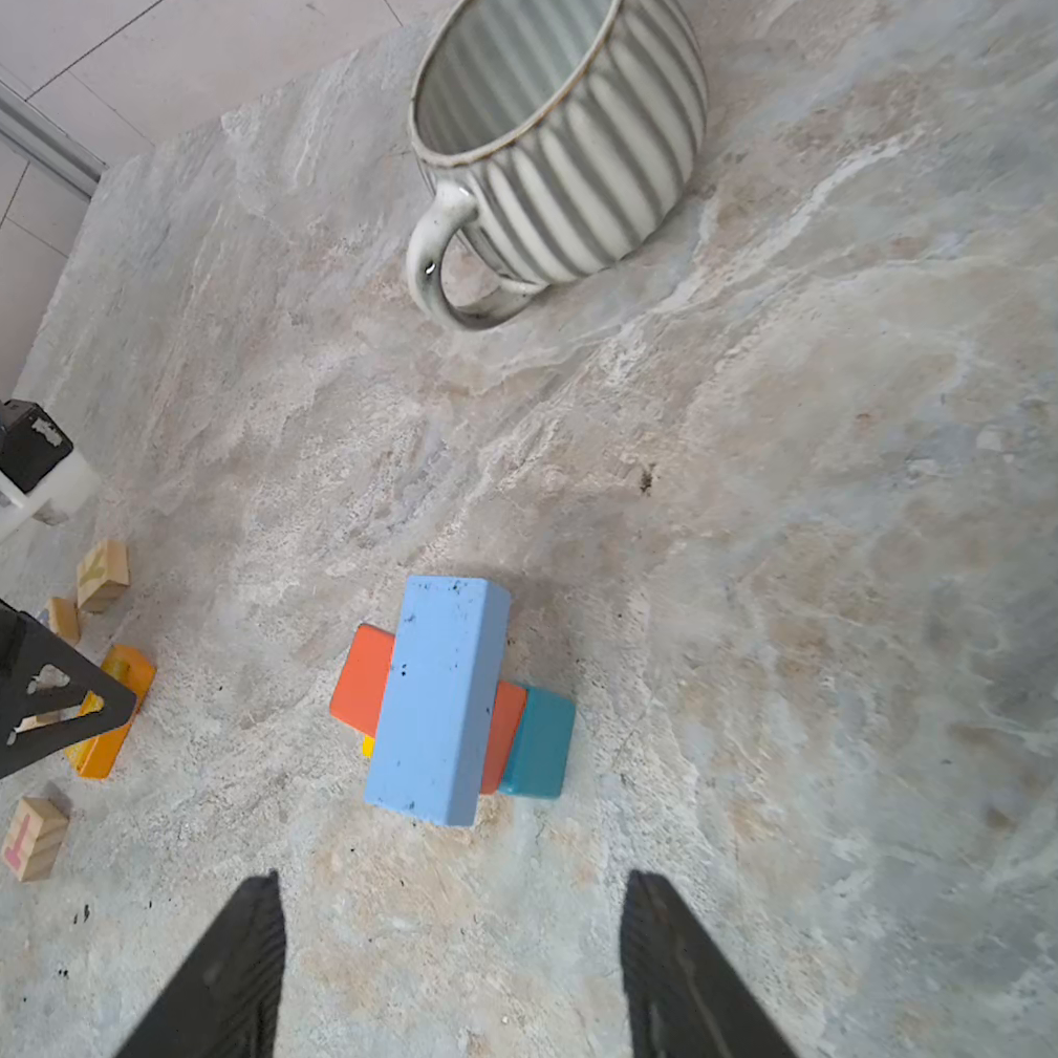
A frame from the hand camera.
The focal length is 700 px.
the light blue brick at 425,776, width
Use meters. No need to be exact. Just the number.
0.03

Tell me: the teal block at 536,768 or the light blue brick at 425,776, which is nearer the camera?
light blue brick

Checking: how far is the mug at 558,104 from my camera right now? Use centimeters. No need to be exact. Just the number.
21

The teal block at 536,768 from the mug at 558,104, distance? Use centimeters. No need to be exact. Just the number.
19

